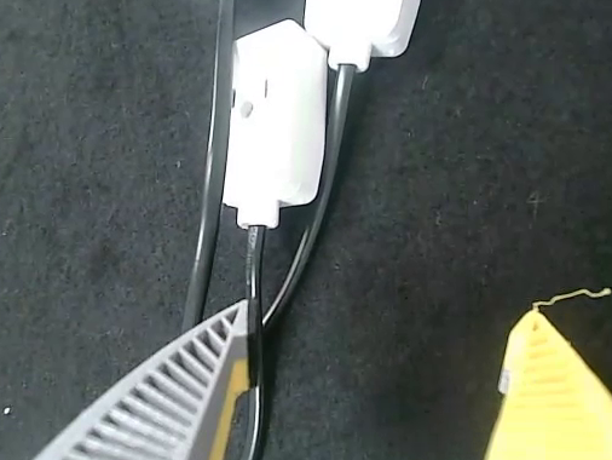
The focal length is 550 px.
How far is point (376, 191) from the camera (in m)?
0.158
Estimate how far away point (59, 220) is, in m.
0.201
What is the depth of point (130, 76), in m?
0.203
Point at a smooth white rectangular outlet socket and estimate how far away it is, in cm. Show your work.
Position in the image: (278, 105)
Edges: (269, 226), (286, 21)
Apparent size = sqrt((286 - 269)^2 + (226 - 21)^2) = 206 px
Actual size ≈ 5.8 cm
Distance = focal length * actual size / apparent size = 550 * 5.8 / 206 = 15.5 cm
